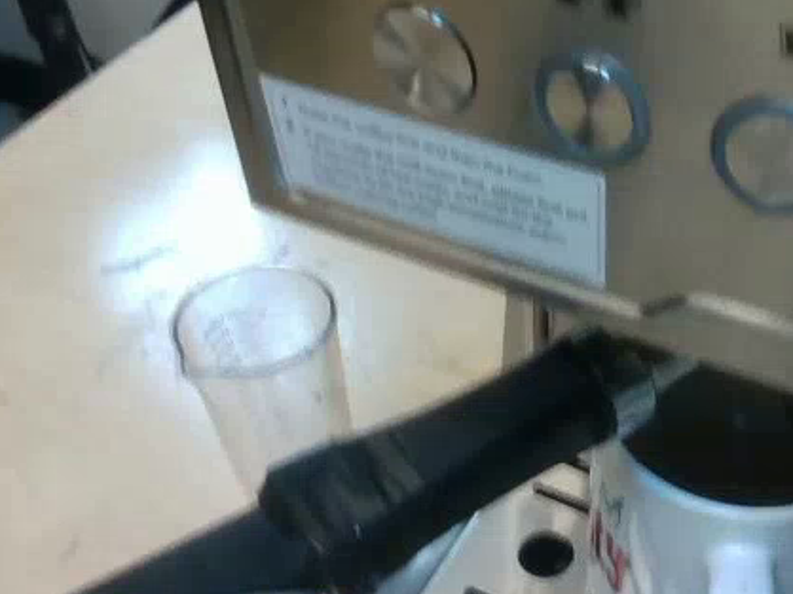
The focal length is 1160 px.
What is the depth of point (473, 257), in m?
0.218
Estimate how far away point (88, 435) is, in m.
0.489
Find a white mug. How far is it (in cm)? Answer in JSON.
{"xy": [704, 585], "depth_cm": 30.0}
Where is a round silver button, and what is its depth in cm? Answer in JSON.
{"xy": [422, 54], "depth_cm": 18.9}
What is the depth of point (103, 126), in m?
0.639
